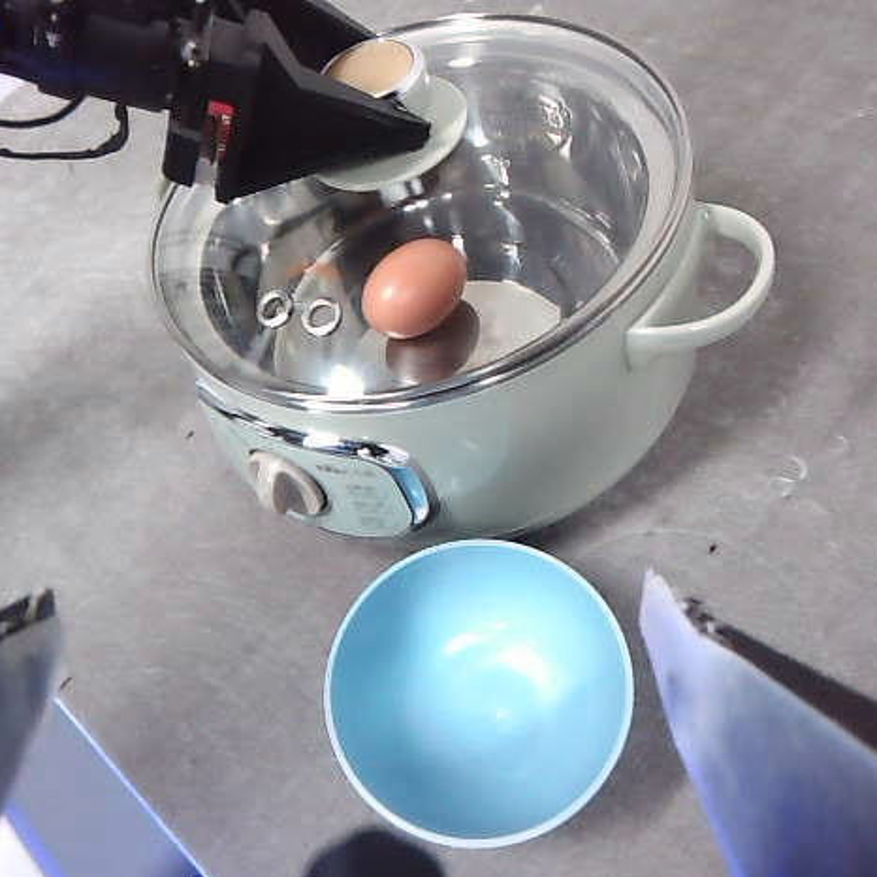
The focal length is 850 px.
To slide the brown egg at (414, 287) toward the lid, which way do I push it, left or right, from the camera's view?
Answer:
Right.
Moving the center of a region of interest from the lid over to the brown egg at (414, 287), is the horizontal move to the left or right?
Answer:
Left.
